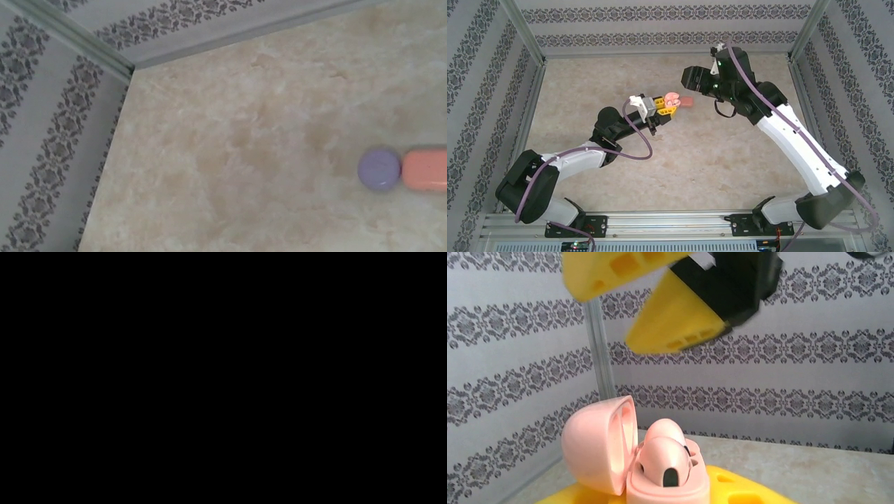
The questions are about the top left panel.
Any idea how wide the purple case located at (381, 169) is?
4.7 cm.
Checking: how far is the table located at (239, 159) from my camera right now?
55.5 cm.
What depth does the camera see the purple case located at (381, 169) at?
40.8 cm.
